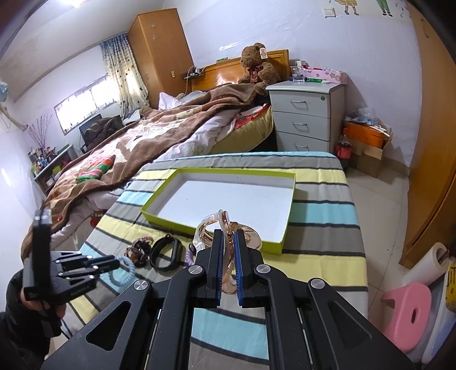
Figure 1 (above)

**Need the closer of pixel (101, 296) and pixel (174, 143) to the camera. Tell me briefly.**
It's pixel (101, 296).

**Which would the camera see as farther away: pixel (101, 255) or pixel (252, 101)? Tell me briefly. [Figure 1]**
Pixel (252, 101) is the farther one.

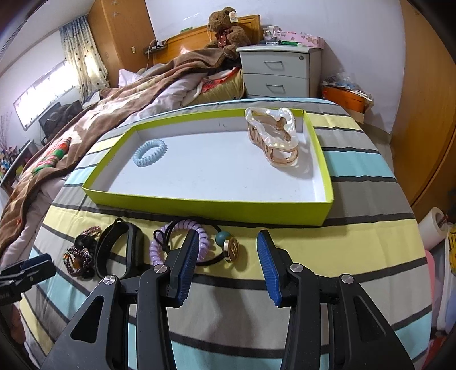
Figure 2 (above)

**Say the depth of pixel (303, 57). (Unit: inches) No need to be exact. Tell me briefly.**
The camera is 23 inches from pixel (303, 57).

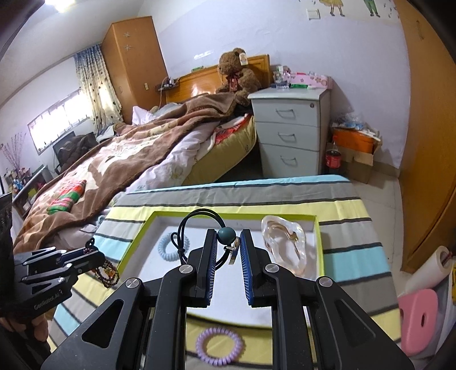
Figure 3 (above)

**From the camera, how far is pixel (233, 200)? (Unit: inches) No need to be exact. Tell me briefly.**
Roughly 13 inches.

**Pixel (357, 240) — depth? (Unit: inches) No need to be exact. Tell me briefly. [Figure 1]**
Approximately 8 inches.

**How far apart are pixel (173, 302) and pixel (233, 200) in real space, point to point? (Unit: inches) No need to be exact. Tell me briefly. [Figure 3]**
Estimated: 11 inches.

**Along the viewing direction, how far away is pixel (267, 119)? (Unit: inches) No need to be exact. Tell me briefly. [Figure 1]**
Roughly 41 inches from the viewpoint.

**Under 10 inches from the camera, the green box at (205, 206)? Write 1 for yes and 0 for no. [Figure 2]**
1

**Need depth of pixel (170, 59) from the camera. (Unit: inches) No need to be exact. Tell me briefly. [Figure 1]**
I'd say 67 inches.

